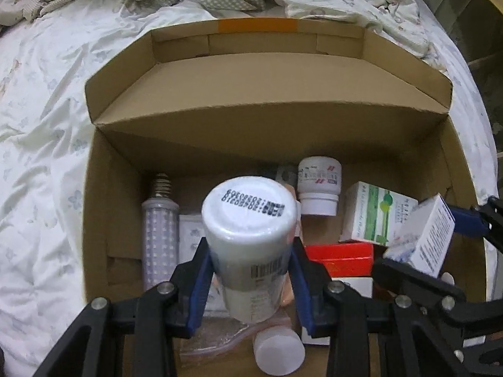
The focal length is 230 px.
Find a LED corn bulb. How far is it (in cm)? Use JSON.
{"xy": [159, 234], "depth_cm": 16.9}
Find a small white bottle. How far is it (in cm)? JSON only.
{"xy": [279, 350], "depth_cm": 12.2}
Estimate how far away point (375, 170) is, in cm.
22.1
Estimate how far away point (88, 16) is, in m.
0.311
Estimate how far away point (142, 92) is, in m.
0.158
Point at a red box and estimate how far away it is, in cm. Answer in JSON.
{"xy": [346, 258], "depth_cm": 15.6}
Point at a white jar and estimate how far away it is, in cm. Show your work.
Position in the image: (318, 189)
Edge pixels: (318, 215), (320, 155)
Size in pixels = √((320 - 318)² + (215 - 155)²) = 60 px
True size ≈ 4.9 cm
Distance from the camera = focal length × true size / size in pixels = 230 × 4.9 / 60 = 18.8 cm
